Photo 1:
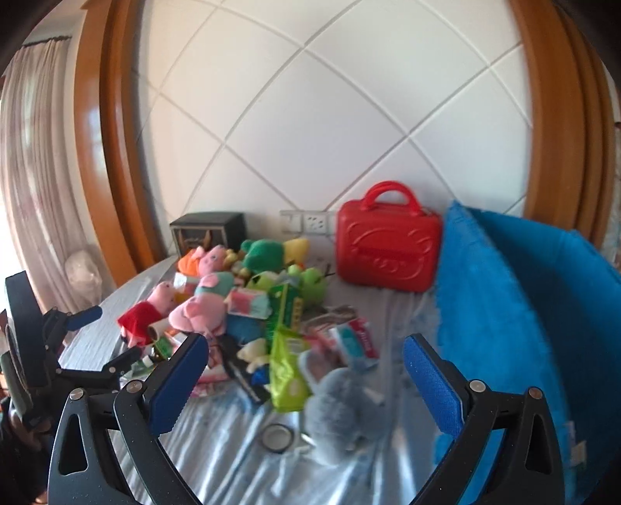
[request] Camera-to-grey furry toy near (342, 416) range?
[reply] around 27.8 cm
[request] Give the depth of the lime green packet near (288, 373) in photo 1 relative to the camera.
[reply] around 37.3 cm
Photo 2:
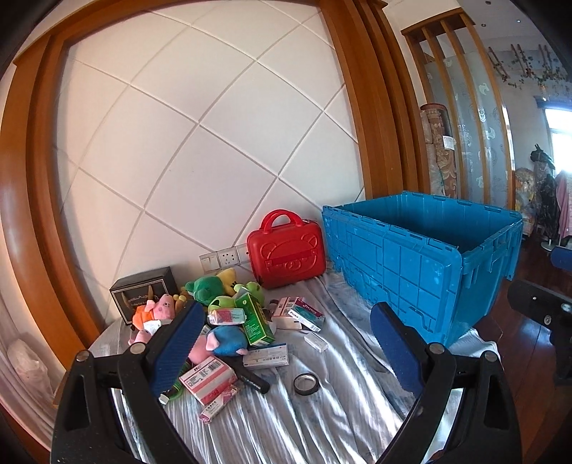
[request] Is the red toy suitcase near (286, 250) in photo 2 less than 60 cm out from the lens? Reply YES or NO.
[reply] NO
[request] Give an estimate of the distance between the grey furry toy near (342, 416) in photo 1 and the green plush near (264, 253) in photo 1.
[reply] around 45.7 cm
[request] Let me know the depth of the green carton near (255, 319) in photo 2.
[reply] around 56.8 cm
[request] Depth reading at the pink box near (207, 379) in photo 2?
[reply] around 41.1 cm
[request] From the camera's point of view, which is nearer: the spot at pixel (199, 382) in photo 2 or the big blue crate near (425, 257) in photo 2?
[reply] the big blue crate near (425, 257) in photo 2
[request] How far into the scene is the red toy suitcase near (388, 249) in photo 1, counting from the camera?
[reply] around 60.2 cm
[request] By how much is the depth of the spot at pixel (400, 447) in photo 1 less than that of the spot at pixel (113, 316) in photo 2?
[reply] 50.3 cm
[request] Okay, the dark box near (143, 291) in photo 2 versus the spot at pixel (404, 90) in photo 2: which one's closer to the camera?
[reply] the dark box near (143, 291) in photo 2
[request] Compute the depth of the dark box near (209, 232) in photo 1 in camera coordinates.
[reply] around 75.6 cm
